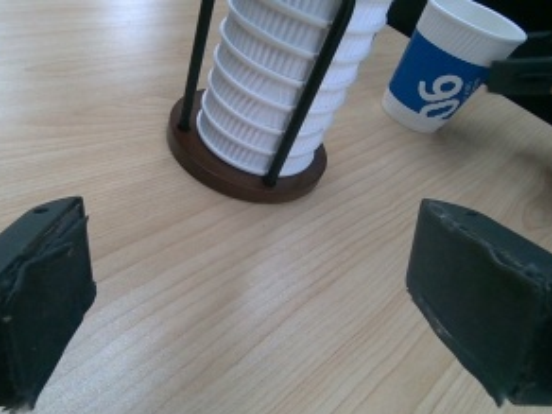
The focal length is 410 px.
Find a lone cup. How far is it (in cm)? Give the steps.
Pixel: (437, 65)
Endpoints: (413, 32), (473, 90)
Size in the image = sqrt((473 - 413)^2 + (90 - 32)^2) = 83 px
Real size: about 6.6 cm
Distance = focal length * real size / size in the image = 410 * 6.6 / 83 = 32.6 cm
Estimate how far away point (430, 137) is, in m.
0.363
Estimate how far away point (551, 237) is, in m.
0.305
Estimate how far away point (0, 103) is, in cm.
24.1
